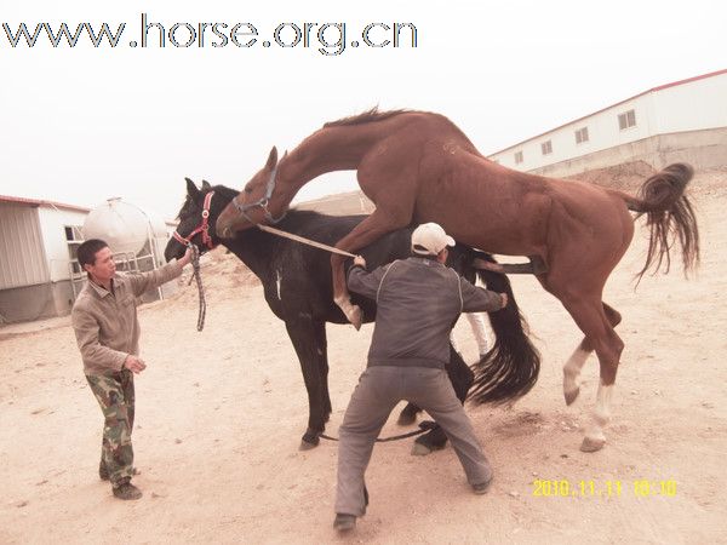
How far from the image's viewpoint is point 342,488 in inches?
116

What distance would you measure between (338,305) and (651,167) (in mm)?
20487

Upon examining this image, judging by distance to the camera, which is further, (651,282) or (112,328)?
(651,282)

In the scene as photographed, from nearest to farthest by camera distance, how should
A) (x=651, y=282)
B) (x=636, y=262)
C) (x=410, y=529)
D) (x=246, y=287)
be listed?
(x=410, y=529) < (x=651, y=282) < (x=636, y=262) < (x=246, y=287)

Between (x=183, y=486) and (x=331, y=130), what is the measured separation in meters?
2.92

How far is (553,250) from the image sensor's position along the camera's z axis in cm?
352

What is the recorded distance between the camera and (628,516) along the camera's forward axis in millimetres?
2795

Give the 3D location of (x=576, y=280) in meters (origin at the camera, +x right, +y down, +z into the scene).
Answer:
(1.42, 0.05, 3.49)

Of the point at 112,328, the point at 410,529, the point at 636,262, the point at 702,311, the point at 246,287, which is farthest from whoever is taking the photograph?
the point at 246,287

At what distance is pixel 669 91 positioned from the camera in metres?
23.4

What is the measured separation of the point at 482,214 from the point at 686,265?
1.74m

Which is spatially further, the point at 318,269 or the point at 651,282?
the point at 651,282

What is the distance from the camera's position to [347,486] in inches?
116

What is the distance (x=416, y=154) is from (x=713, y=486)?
260 cm

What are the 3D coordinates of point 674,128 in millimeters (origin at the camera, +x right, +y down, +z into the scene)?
(13920, -6431, 23422)

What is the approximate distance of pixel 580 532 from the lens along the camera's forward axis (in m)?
2.71

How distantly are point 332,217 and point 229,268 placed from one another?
14.2 m

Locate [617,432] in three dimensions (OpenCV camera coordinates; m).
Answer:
(1.85, 1.17, 3.80)

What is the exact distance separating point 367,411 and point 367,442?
202 millimetres

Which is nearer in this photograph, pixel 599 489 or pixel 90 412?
pixel 599 489

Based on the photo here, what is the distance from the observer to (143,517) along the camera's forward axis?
362cm

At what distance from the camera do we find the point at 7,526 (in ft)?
12.5

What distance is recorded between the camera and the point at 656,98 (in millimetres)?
23422
